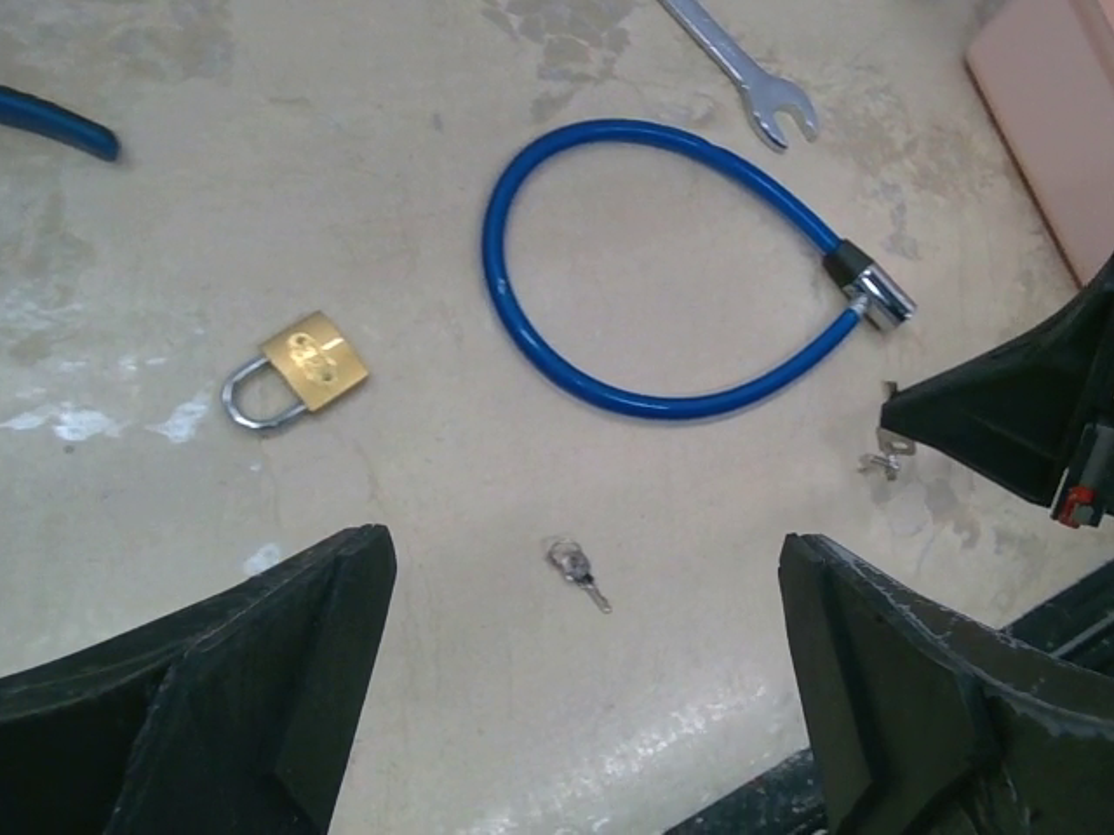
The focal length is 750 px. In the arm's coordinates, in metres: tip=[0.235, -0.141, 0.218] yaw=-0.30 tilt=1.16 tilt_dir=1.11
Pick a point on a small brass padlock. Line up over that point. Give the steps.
Small brass padlock: pixel (307, 352)
Where the gripper would land: (441, 600)
Error right in the image ≈ -0.067 m
Error up in the image ≈ 0.103 m
Image right, in the arm's axes = (cos(yaw), sin(yaw)) = (cos(-0.30), sin(-0.30)) = (0.955, -0.296)
Image up, in the arm's axes = (-sin(yaw), cos(yaw)) = (0.296, 0.955)
Move = error right × image right + error up × image up = -0.067 × (0.955, -0.296) + 0.103 × (0.296, 0.955) = (-0.033, 0.118) m
Goal = tip + move = (0.235, -0.141) + (-0.033, 0.118) = (0.202, -0.023) m
Length of the move = √((-0.033)² + 0.118²) = 0.123 m
Lined up before the move (within 0.02 m)? 0.123 ≥ 0.02, so no
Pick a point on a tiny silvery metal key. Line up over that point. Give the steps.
Tiny silvery metal key: pixel (568, 561)
Where the gripper would land: (441, 600)
Error right in the image ≈ 0.058 m
Error up in the image ≈ 0.020 m
Image right, in the arm's axes = (cos(yaw), sin(yaw)) = (cos(-0.30), sin(-0.30)) = (0.955, -0.296)
Image up, in the arm's axes = (-sin(yaw), cos(yaw)) = (0.296, 0.955)
Move = error right × image right + error up × image up = 0.058 × (0.955, -0.296) + 0.020 × (0.296, 0.955) = (0.061, 0.002) m
Goal = tip + move = (0.235, -0.141) + (0.061, 0.002) = (0.296, -0.139) m
Length of the move = √(0.061² + 0.002²) = 0.061 m
Lined up before the move (within 0.02 m)? 0.061 ≥ 0.02, so no
